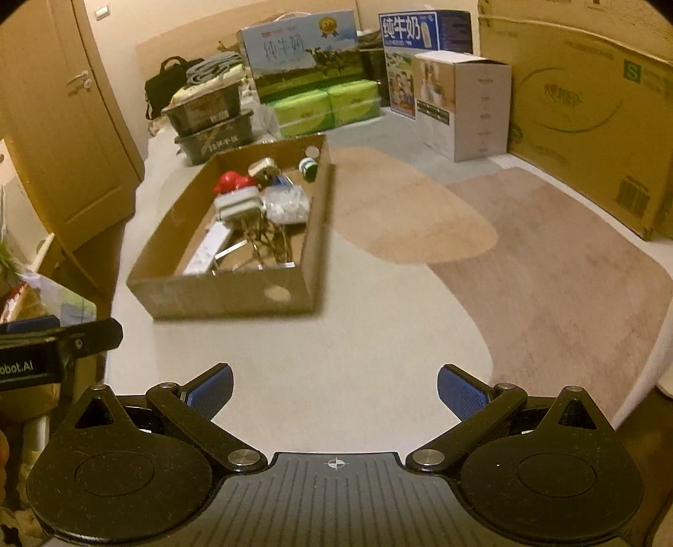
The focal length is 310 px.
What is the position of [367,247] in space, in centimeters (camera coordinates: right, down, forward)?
(3.8, -5.2, 37.1)

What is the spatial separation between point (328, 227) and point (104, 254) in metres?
1.741

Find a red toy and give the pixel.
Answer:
(229,180)

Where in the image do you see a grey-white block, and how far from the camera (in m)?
(238, 205), 0.398 m

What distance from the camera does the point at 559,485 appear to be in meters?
0.040

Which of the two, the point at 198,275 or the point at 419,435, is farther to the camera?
the point at 198,275

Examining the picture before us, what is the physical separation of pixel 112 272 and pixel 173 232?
1.343 m

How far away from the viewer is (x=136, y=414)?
0.241 feet

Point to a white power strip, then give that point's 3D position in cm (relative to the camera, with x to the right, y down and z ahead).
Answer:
[208,248], at (-16.7, -5.6, 39.0)

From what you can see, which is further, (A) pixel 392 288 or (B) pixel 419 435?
(A) pixel 392 288

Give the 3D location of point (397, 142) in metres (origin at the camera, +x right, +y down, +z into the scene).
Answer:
(0.126, -0.302, 0.580)

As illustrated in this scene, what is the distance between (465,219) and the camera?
0.382 m

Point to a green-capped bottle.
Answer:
(309,167)

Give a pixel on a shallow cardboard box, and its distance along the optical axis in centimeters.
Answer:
[223,295], 30.5 centimeters

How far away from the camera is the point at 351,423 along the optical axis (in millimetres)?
235

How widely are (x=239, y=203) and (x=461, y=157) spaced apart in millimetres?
383

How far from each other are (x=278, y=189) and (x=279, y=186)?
0.013 m

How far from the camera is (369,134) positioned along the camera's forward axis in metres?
0.627

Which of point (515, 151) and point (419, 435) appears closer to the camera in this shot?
point (419, 435)

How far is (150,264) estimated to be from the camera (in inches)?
13.74

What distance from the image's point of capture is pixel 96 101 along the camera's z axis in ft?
3.746

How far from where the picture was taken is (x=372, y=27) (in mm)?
1408

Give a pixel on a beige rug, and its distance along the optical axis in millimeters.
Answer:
(547,274), 300 millimeters
